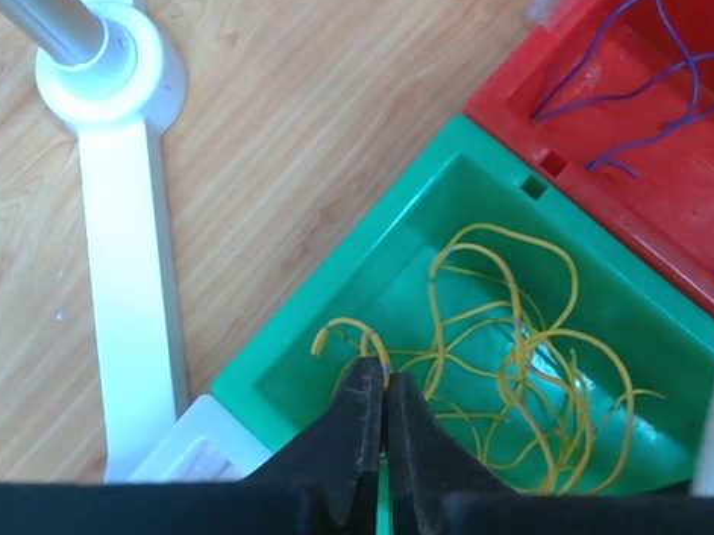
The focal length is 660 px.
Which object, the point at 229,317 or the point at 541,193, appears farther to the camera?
the point at 229,317

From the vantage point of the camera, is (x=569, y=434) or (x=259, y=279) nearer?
(x=569, y=434)

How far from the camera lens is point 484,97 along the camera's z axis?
213 millimetres

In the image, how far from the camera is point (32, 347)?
0.29m

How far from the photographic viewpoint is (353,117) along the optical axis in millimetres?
300

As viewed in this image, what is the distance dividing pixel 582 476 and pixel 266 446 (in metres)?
0.14

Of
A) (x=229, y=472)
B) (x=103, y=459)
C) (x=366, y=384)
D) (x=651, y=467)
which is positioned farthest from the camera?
(x=103, y=459)

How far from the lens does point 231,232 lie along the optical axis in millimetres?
295

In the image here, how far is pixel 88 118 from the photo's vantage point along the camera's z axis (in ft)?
0.92

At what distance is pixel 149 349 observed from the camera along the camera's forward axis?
0.879 ft

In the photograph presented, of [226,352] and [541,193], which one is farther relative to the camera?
[226,352]

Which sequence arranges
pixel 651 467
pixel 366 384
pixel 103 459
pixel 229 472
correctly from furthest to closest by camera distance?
pixel 103 459 → pixel 651 467 → pixel 229 472 → pixel 366 384

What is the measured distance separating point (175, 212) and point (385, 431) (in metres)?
0.22

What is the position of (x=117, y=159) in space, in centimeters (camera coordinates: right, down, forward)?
(-10.1, -4.5, 28.3)

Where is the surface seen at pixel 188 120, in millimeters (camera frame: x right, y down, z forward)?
(-76, -67, 306)

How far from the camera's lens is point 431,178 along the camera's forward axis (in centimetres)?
21.1

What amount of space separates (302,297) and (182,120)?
0.458 feet

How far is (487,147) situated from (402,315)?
0.300 ft

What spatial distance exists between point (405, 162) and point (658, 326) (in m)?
0.14

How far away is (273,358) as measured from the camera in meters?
0.20

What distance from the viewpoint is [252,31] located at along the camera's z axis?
312 millimetres

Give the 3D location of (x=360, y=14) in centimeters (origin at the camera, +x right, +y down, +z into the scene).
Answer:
(0.2, -11.7, 30.9)

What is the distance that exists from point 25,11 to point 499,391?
0.22m
